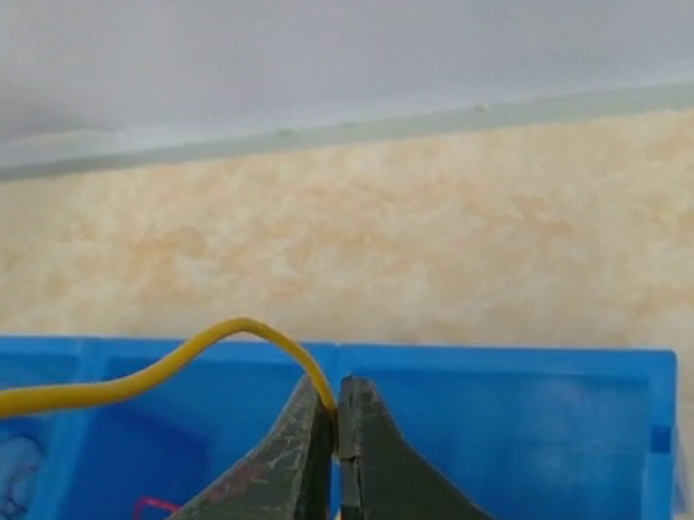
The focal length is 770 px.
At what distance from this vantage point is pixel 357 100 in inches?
23.22

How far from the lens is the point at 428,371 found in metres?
0.34

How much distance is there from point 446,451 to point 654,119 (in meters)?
0.25

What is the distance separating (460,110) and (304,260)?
15.5 centimetres

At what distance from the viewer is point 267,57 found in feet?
1.88

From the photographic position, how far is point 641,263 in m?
0.44

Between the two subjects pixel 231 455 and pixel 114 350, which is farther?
pixel 231 455

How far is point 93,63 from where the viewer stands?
622mm

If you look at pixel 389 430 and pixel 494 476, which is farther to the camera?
pixel 494 476

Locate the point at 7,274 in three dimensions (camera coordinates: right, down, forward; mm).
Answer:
(-301, 13, 687)

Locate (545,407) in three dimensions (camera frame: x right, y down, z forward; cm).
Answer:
(9.2, 6.8, 35.3)

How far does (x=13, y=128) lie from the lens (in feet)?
2.42

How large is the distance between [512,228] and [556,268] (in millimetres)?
43

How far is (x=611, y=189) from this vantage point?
0.47 meters

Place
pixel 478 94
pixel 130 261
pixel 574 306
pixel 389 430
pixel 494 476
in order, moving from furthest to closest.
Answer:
pixel 130 261, pixel 478 94, pixel 574 306, pixel 494 476, pixel 389 430

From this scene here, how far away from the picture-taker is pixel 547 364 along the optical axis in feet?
1.05

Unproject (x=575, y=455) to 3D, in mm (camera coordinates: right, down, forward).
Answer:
(122, 104, 401)

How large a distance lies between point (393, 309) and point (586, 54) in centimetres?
20.9

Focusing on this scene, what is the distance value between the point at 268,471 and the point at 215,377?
0.33 m

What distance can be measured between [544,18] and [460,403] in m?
0.26

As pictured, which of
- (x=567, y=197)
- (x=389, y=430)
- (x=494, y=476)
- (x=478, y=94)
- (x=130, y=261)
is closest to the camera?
(x=389, y=430)

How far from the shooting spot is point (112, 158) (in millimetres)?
704

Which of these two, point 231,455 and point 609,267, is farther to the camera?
point 231,455
